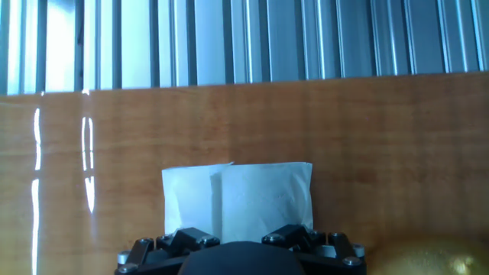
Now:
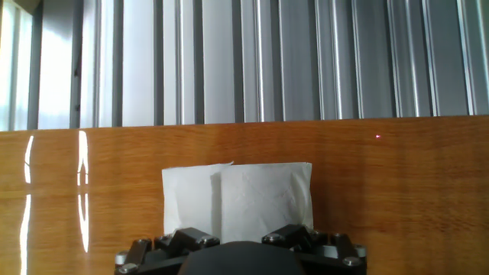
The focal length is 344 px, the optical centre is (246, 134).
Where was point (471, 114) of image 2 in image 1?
[447, 69]
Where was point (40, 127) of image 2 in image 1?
[47, 89]
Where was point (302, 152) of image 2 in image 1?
[289, 108]
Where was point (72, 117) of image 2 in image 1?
[76, 80]
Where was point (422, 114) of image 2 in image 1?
[400, 71]
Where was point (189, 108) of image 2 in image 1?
[183, 68]
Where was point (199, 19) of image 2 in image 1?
out of view
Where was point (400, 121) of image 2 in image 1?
[380, 79]
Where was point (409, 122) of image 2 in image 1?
[388, 80]
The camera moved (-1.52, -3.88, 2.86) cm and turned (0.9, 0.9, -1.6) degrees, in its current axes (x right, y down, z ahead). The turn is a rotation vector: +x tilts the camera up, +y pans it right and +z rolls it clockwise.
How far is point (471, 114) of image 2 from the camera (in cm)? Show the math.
Match in image 1: (447, 69)
Lens distortion: small
With the camera's turn undone = (447, 69) rotated by (-0.9, -0.9, 1.6) degrees = (441, 81)
Disparity in y = 81 − 114 = -33 px
Pixels from centre = 81 − 134 = -53 px
Depth = (focal length × move down − pixels from centre × move ahead) ÷ disparity = (344 × (-3.88) − (-53) × 2.86) ÷ (-33) = (-1334.72 − (-151.58)) ÷ (-33) = -1183.14 ÷ (-33) = 35.9 cm
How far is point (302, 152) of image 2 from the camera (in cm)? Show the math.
Match in image 1: (289, 108)
Lens distortion: small
With the camera's turn undone = (289, 108) rotated by (-0.9, -0.9, 1.6) degrees = (284, 115)
Disparity in y = 115 − 152 = -37 px
Pixels from centre = 115 − 134 = -19 px
Depth = (focal length × move down − pixels from centre × move ahead) ÷ disparity = (344 × (-3.88) − (-19) × 2.86) ÷ (-37) = (-1334.72 − (-54.34)) ÷ (-37) = -1280.38 ÷ (-37) = 34.6 cm
